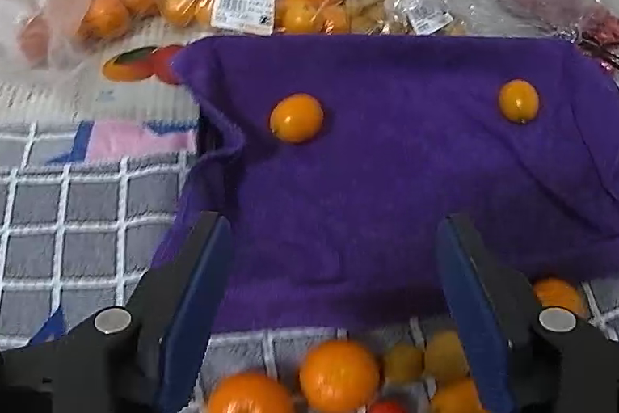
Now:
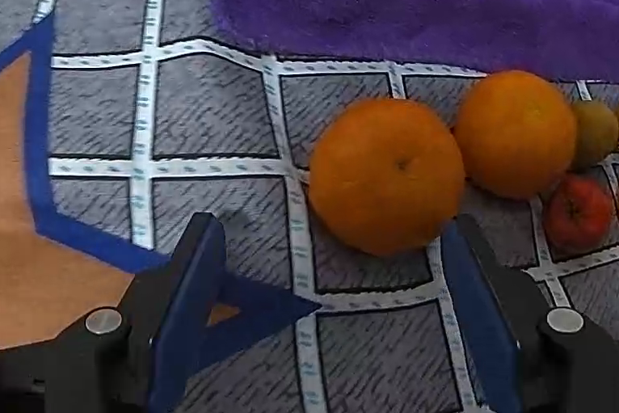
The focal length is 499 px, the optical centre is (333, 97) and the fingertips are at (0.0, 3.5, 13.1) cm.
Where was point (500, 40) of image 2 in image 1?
[334, 314]
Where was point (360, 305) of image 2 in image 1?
out of view
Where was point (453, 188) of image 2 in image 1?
out of view
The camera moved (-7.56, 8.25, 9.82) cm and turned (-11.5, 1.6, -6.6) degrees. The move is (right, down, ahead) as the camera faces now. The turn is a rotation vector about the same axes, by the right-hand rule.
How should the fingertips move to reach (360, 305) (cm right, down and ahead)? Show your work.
In image 1: out of view, so can't triangulate
Estimated depth ≈ 12.2 cm
Right of the camera ≈ 0.7 cm
Down from the camera ≈ 5.4 cm
From the fingertips = (right, down, depth) - fingertips = (0.7, 5.4, 12.2) - (0.0, 3.5, 13.1) = (0.7, 1.9, -0.9) cm
Between the fingers? maybe
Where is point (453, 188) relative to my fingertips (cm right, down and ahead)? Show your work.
In image 1: out of view, so can't triangulate
Estimated depth ≈ 12.4 cm
Right of the camera = (x - centre x) × depth / focal length = (453 - 333) × 12.4 / 499 = 3.0 cm
Down from the camera = (y - centre y) × depth / focal length = (188 - 97) × 12.4 / 499 = 2.3 cm
From the fingertips = (right, down, depth) - fingertips = (3.0, 2.3, 12.4) - (0.0, 3.5, 13.1) = (3.0, -1.2, -0.7) cm
Between the fingers? maybe
